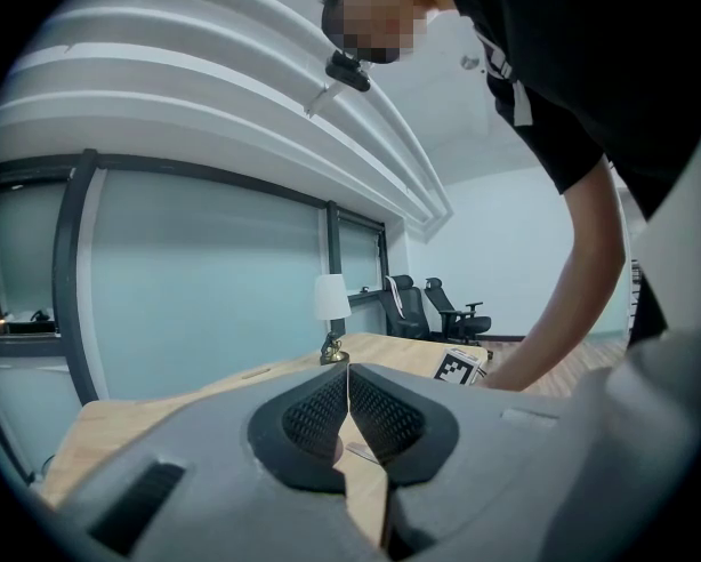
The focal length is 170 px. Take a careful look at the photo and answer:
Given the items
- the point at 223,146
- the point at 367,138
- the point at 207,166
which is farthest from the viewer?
the point at 367,138

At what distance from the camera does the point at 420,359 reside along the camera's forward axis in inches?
26.23

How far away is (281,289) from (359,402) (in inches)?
45.38

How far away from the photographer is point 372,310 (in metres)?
1.99

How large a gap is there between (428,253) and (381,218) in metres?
1.16

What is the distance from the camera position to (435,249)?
2554 millimetres

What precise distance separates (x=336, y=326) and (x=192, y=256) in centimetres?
111.8

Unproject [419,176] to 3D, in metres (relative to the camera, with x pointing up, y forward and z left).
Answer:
(1.596, 2.298, -1.058)

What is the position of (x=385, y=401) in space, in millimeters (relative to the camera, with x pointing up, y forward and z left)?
(-58, 72, -17)

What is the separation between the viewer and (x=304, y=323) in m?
1.27

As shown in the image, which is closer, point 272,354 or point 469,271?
point 272,354

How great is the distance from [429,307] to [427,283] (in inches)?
21.99

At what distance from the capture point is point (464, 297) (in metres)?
2.32

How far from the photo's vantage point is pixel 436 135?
209.7 cm

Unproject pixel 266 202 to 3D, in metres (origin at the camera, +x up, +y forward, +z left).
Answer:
(0.541, 1.058, 0.577)

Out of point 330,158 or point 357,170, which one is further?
point 357,170

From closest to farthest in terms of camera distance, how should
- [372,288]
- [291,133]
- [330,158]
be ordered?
[291,133] < [330,158] < [372,288]

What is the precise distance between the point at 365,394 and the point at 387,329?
217.4 centimetres

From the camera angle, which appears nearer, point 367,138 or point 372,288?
point 367,138

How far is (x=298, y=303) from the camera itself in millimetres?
1237

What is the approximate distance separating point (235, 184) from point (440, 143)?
3143 millimetres

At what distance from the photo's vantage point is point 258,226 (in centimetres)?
101.8

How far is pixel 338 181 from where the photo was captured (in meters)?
1.12
